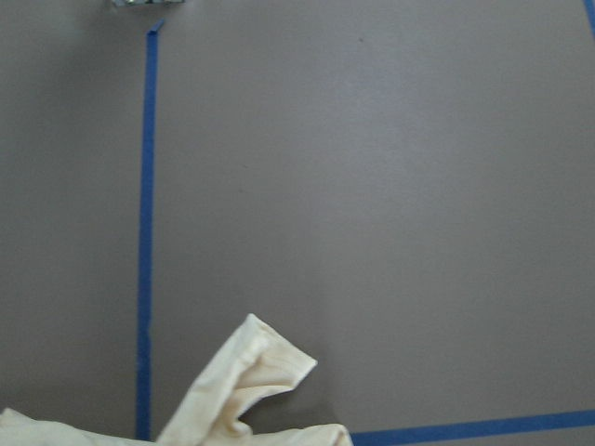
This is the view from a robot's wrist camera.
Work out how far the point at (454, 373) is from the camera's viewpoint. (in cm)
Roughly 30.2 centimeters.
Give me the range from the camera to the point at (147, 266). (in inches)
Roughly 12.7 inches.
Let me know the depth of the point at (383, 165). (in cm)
34.8 centimeters from the camera.
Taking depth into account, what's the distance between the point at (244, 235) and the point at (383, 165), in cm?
My estimate is 12.5 centimeters.
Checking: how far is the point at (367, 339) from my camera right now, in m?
0.309 meters or so.
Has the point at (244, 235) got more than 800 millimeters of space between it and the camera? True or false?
false
